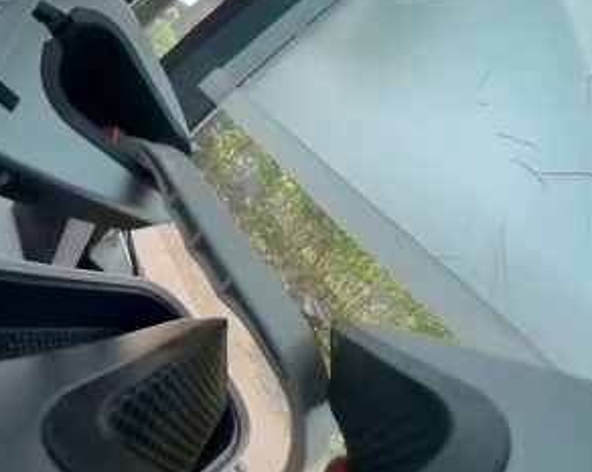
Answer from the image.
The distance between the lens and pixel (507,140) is 33.5 centimetres.
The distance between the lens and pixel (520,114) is 33.4 centimetres.
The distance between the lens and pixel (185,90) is 46.6 centimetres.
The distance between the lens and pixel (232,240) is 11.8 centimetres.
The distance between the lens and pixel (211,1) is 70.4 centimetres.
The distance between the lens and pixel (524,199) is 31.7 centimetres.
